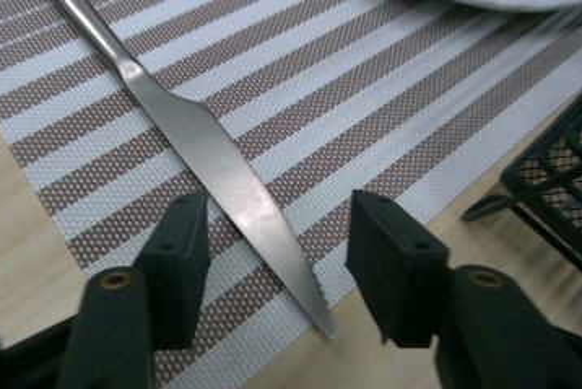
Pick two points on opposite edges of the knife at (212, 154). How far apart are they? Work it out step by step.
Physical size ≈ 2.0 cm
Edge pixels: (192, 171), (232, 140)
Apparent size = sqrt((232 - 192)^2 + (171 - 140)^2) = 51 px
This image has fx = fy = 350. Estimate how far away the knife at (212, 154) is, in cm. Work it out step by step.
Depth = focal length * physical size / apparent size = 350 * 2.0 / 51 = 13.7 cm
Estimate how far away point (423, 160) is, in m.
0.147
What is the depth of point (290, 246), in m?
0.124
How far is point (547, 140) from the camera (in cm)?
10.2
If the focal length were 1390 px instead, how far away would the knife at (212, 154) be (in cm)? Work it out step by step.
Depth = focal length * physical size / apparent size = 1390 * 2.0 / 51 = 54.5 cm
